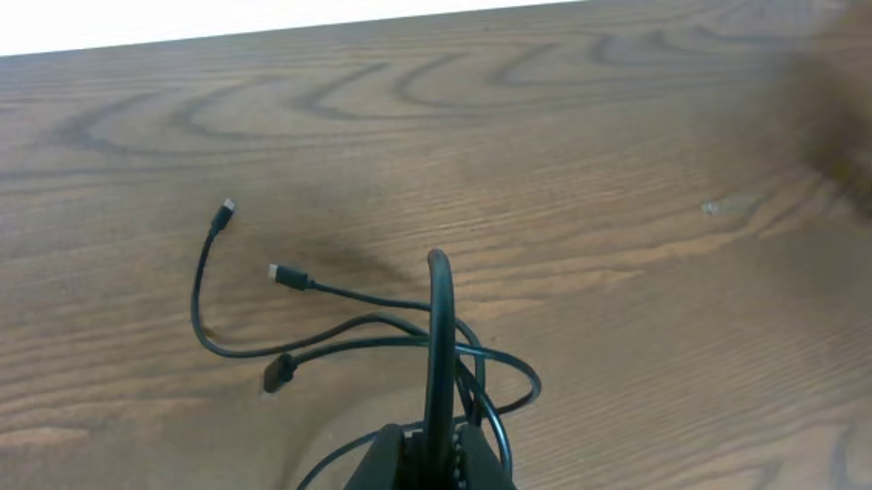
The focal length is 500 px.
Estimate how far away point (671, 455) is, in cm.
38.3
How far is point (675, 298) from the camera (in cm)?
44.4
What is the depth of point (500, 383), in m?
0.384
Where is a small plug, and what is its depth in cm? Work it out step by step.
Location: (279, 374)
Edge pixels: (261, 387), (294, 361)
Size in pixels = sqrt((294 - 261)^2 + (387 - 361)^2) = 42 px
True size ≈ 2.8 cm
Depth = focal length * true size / size in pixels = 500 * 2.8 / 42 = 33.3 cm
